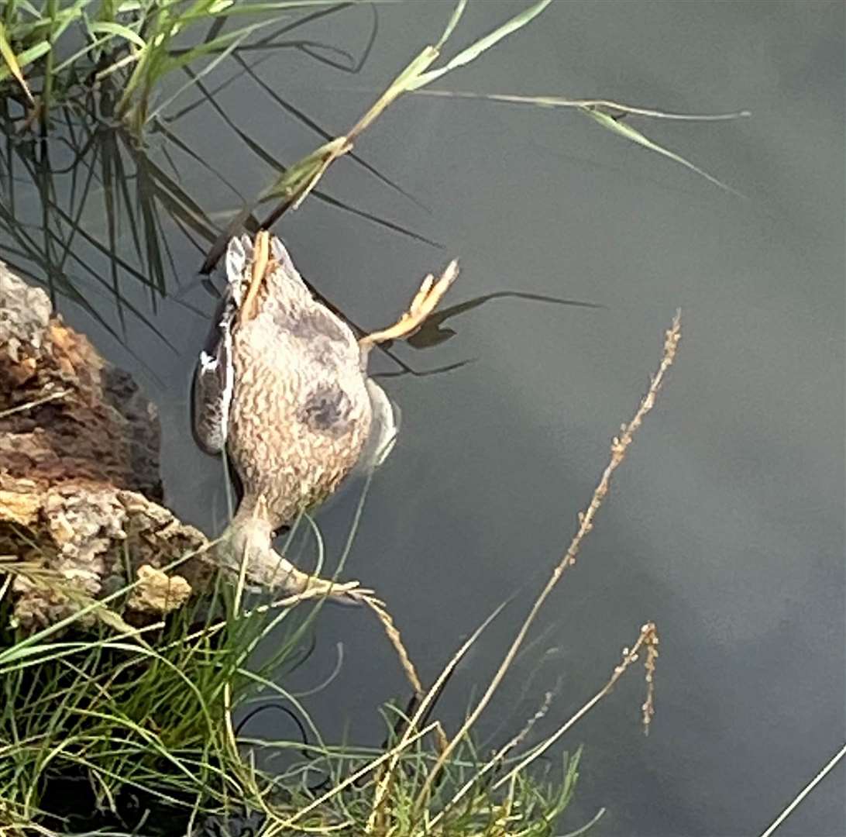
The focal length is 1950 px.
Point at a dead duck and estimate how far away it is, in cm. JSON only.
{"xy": [290, 398], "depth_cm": 183.6}
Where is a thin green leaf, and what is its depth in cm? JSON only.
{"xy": [651, 145], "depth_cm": 201.7}
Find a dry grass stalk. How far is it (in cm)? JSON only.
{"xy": [570, 552], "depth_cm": 169.9}
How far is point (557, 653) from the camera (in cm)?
192.7
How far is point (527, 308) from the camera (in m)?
2.05
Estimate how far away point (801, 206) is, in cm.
212.8
